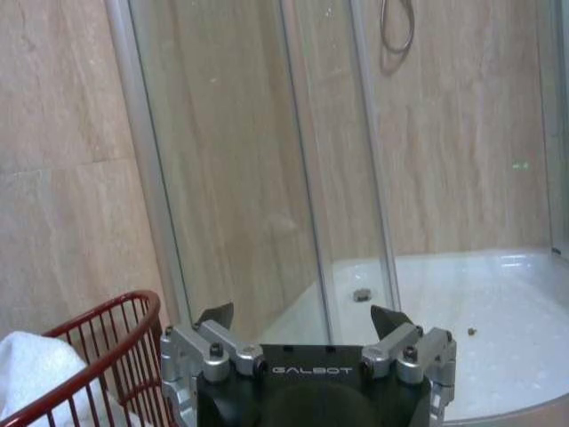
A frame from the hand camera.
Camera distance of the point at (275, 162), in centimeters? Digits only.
53.5
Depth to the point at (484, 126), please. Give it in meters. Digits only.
0.848
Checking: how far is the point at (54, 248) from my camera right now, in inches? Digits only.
18.0
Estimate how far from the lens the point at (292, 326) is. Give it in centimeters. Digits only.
56.3
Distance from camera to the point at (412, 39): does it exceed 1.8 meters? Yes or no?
no
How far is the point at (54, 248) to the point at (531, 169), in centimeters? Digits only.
112.6
